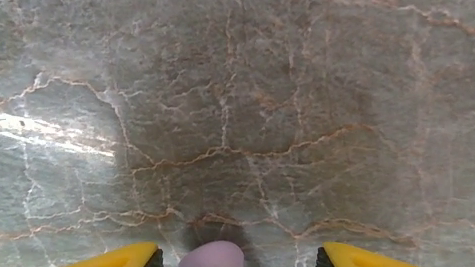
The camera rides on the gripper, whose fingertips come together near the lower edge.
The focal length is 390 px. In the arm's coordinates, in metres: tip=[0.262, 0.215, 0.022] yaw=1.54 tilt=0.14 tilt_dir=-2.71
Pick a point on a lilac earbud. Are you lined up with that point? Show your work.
Lilac earbud: at (212, 264)
Going straight down, the gripper lands at: (239, 259)
Error right in the image ≈ -0.006 m
Error up in the image ≈ 0.000 m
Image right, in the arm's axes = (cos(yaw), sin(yaw)) = (cos(1.54), sin(1.54)) = (0.031, 1.000)
Image up, in the arm's axes = (-sin(yaw), cos(yaw)) = (-1.000, 0.031)
Move = error right * image right + error up * image up = -0.006 * (0.031, 1.000) + 0.000 * (-1.000, 0.031) = (0.000, -0.006) m
Target = tip + move = (0.262, 0.215) + (0.000, -0.006) = (0.262, 0.209) m
Length of the move = sqrt(0.000^2 + (-0.006)^2) = 0.006 m
Lined up (within 0.02 m)? 0.006 < 0.02, so yes
